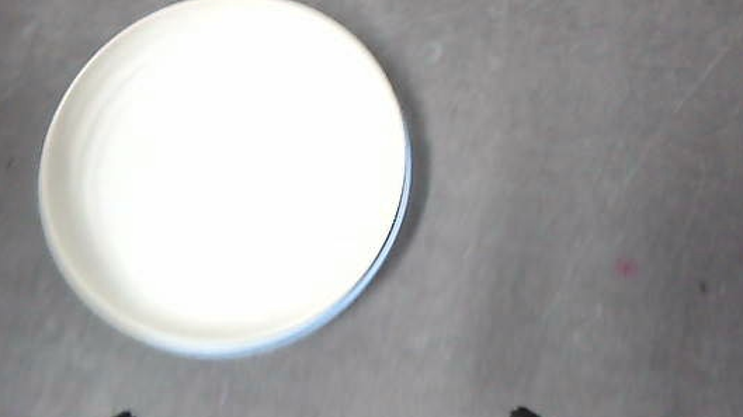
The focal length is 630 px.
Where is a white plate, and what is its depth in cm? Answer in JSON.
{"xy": [225, 173], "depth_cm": 37.9}
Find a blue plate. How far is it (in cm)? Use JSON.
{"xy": [399, 212], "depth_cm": 33.5}
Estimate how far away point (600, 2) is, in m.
0.38
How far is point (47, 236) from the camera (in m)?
0.36
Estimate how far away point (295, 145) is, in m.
0.38
